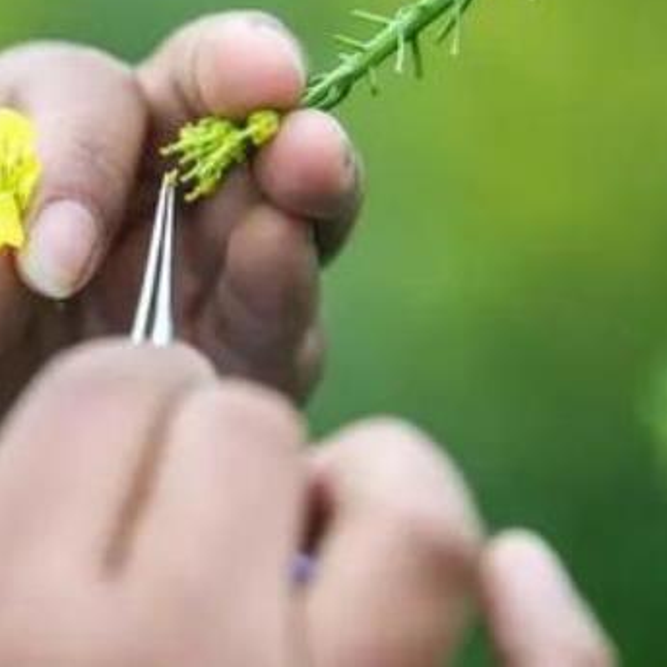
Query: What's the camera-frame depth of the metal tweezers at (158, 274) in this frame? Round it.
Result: Approximately 25 in.
